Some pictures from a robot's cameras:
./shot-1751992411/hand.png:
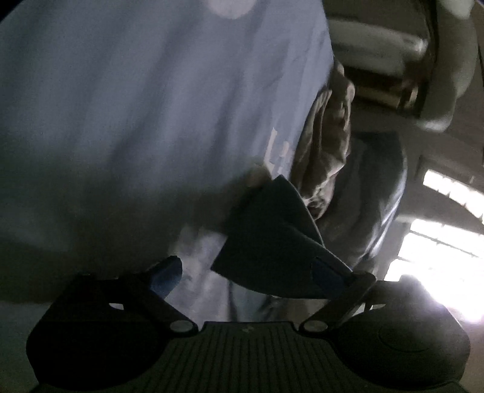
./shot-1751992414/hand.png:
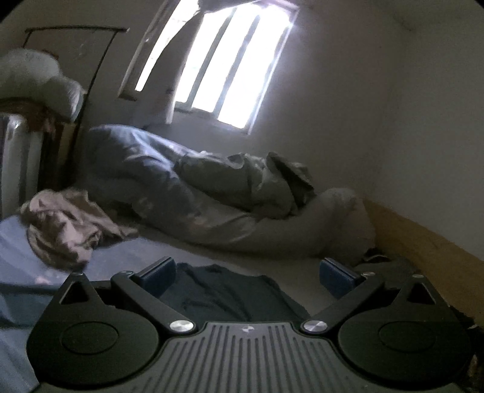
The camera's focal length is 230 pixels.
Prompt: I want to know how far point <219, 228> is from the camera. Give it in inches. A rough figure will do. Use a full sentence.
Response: From where the picture was taken, point <219, 228> is about 32 inches away.

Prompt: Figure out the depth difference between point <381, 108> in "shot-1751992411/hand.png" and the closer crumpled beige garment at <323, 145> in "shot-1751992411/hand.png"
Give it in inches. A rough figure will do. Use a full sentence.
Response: Compared with the crumpled beige garment at <323, 145> in "shot-1751992411/hand.png", point <381, 108> in "shot-1751992411/hand.png" is farther from the lens by 26 inches.

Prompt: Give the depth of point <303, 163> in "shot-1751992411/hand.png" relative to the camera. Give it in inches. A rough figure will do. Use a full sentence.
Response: Along the camera's viewing axis, point <303, 163> in "shot-1751992411/hand.png" is 15 inches out.

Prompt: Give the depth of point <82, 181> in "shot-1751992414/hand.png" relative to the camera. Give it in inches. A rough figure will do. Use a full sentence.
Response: Judging by eye, point <82, 181> in "shot-1751992414/hand.png" is 32 inches from the camera.

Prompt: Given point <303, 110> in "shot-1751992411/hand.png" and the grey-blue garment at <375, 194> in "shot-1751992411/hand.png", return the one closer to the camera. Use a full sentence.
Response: Of point <303, 110> in "shot-1751992411/hand.png" and the grey-blue garment at <375, 194> in "shot-1751992411/hand.png", the shallower in depth is point <303, 110> in "shot-1751992411/hand.png".

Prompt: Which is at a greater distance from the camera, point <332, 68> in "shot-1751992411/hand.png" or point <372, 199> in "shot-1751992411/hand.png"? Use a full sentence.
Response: For point <332, 68> in "shot-1751992411/hand.png" versus point <372, 199> in "shot-1751992411/hand.png", the deeper object is point <372, 199> in "shot-1751992411/hand.png".

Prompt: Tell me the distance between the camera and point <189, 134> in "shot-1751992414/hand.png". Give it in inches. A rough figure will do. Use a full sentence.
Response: The estimated depth of point <189, 134> in "shot-1751992414/hand.png" from the camera is 52 inches.

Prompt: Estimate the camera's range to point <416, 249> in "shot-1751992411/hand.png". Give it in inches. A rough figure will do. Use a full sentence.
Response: Point <416, 249> in "shot-1751992411/hand.png" sits 47 inches from the camera.

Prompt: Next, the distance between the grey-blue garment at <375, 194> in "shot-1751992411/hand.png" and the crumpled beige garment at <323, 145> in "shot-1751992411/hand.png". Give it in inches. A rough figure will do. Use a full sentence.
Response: The crumpled beige garment at <323, 145> in "shot-1751992411/hand.png" lies at a distance from the grey-blue garment at <375, 194> in "shot-1751992411/hand.png" of about 17 inches.

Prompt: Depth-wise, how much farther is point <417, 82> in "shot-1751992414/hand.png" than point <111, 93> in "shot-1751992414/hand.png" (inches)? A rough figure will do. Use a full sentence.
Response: From the viewpoint, point <417, 82> in "shot-1751992414/hand.png" is farther than point <111, 93> in "shot-1751992414/hand.png" by approximately 9 inches.

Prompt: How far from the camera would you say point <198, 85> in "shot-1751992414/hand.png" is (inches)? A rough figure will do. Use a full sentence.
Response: Point <198, 85> in "shot-1751992414/hand.png" is at a depth of 52 inches.

